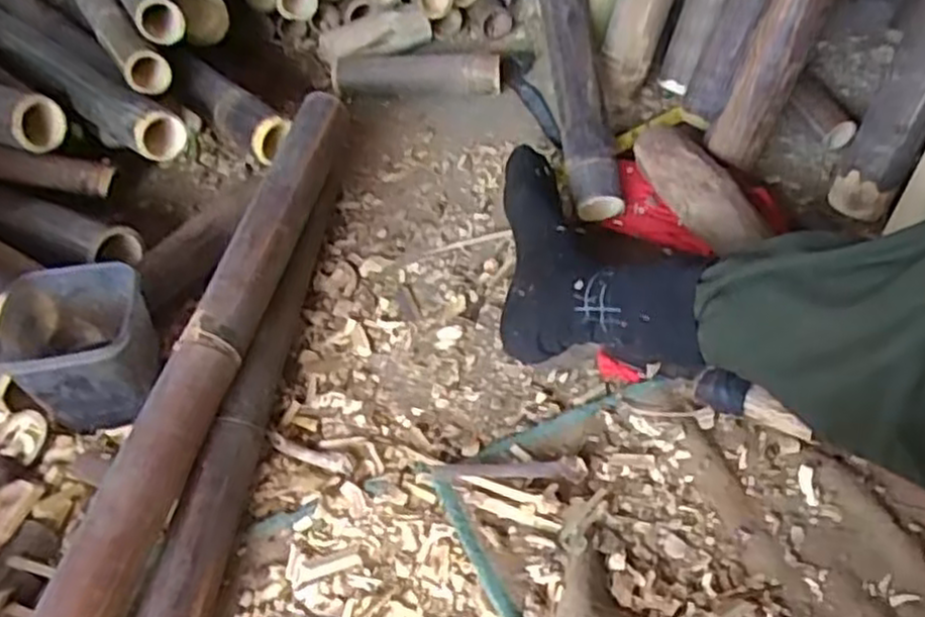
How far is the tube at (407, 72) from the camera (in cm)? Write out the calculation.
Edges: (333, 74), (501, 74)
True size ≈ 23.3 cm
Size in pixels = 501 − 333 = 168 px
Focal length ≈ 770 px
Distance from the camera = focal length × true size ÷ size in pixels = 770 × 23.3 ÷ 168 = 106.8 cm
